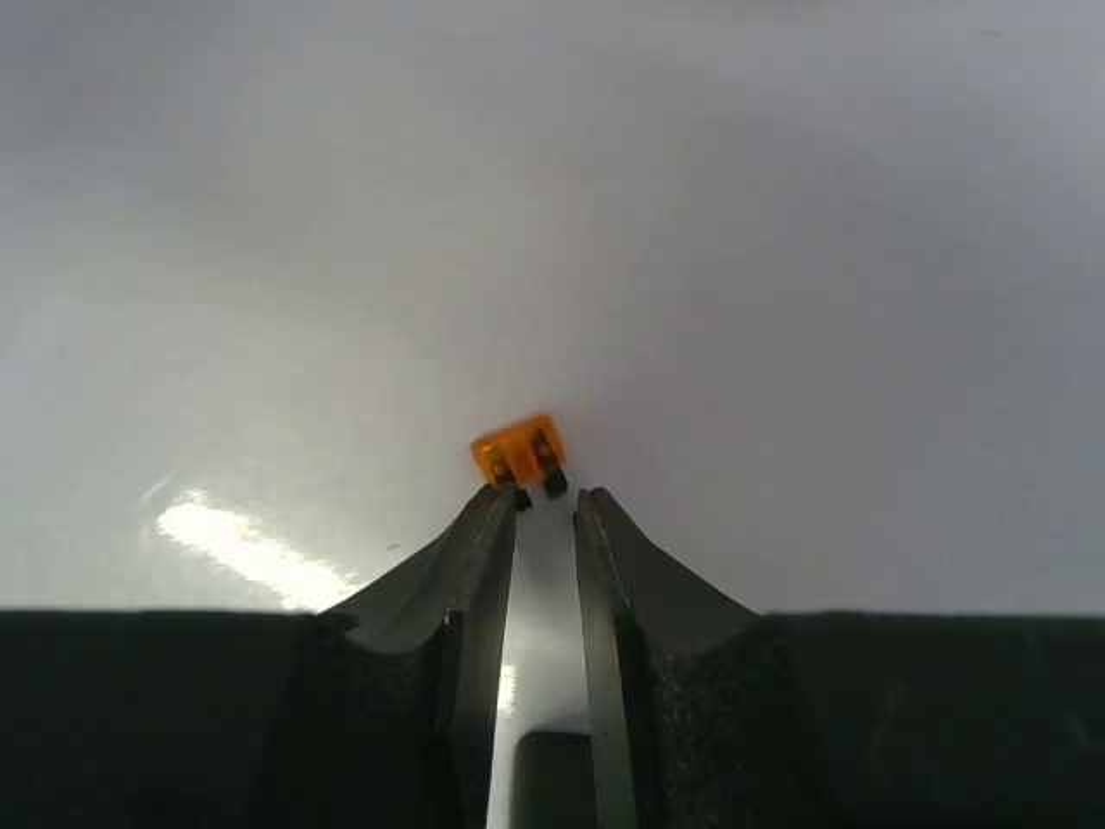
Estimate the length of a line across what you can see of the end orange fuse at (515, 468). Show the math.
Real size ≈ 1.7 cm
Endpoints: (489, 479), (563, 450)
Size in the image = sqrt((563 - 489)^2 + (479 - 450)^2) = 79 px
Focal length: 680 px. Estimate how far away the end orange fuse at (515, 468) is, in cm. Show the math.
Depth = focal length * real size / size in the image = 680 * 1.7 / 79 = 14.6 cm
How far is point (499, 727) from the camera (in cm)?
16.1
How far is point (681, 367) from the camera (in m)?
0.148
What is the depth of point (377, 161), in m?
0.138
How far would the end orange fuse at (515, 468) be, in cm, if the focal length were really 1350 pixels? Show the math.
Depth = focal length * real size / size in the image = 1350 * 1.7 / 79 = 29.1 cm
